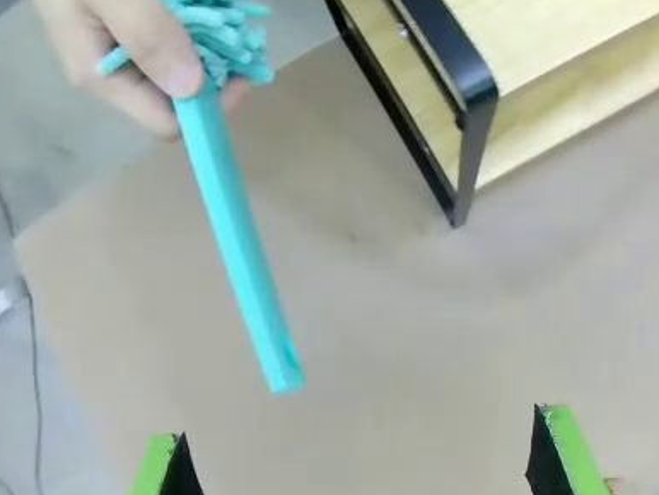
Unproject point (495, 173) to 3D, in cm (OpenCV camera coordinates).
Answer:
(9.7, -4.3, 35.1)

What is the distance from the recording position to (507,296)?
1.638 feet

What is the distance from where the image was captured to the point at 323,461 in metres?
0.52

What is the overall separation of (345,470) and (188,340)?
18.2 cm

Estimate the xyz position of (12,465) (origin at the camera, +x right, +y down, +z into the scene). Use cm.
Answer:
(-90.7, 62.6, 154.6)

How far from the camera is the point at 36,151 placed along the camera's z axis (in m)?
1.62

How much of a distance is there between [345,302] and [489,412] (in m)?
0.15

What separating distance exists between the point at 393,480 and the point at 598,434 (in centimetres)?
18.0

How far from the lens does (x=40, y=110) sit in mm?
1632

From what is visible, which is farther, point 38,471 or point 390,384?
point 38,471

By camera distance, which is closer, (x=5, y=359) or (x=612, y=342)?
(x=612, y=342)

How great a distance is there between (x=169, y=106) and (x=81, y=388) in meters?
0.42

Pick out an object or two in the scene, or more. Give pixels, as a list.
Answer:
- teal fluffy duster (239, 239)

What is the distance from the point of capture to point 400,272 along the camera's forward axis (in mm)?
517

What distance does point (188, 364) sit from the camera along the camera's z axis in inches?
21.59

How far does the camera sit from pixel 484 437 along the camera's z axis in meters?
0.49

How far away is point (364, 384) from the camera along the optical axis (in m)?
0.52

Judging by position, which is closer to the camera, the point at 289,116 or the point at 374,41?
the point at 374,41
